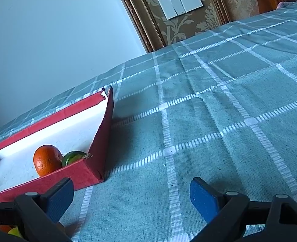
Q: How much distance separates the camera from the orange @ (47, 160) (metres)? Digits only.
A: 0.251
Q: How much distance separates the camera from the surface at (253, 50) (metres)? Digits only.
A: 0.370
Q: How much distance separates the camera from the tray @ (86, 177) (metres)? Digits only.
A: 0.225
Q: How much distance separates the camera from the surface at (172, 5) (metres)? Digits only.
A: 0.828
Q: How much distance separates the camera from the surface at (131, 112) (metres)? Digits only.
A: 0.352
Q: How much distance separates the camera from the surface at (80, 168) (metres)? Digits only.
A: 0.219
